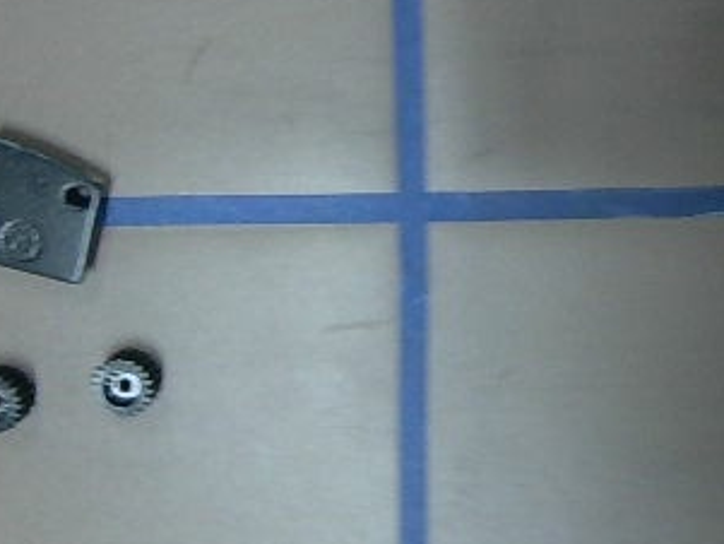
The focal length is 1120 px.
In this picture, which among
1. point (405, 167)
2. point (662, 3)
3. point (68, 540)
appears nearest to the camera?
point (662, 3)

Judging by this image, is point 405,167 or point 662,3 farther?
point 405,167

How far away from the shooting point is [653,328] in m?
0.370

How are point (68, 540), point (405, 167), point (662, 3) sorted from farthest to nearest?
point (68, 540)
point (405, 167)
point (662, 3)

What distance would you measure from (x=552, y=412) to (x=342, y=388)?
0.072m

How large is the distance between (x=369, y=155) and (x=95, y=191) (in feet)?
0.296

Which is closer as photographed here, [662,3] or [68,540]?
[662,3]

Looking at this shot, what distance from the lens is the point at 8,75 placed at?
37.8 cm

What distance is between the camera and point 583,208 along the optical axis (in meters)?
0.364

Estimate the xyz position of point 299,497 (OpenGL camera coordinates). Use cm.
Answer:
(-2.1, -7.9, -39.9)

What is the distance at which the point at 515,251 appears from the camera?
14.56 inches

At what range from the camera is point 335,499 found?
39.8cm

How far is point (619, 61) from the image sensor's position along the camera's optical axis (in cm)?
35.1

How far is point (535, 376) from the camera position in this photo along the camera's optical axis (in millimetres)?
378

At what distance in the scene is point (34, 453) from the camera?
0.408m

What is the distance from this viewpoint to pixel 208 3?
0.364 metres

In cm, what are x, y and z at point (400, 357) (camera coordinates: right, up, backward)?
(1.3, -2.9, -38.3)

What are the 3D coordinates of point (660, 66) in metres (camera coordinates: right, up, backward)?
(0.096, 0.066, -0.350)

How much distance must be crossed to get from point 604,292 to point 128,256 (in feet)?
0.529

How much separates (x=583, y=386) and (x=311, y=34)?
149 millimetres

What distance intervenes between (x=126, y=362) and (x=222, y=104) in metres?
0.093

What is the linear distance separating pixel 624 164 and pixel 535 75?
0.041 m

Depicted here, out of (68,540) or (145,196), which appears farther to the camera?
(68,540)
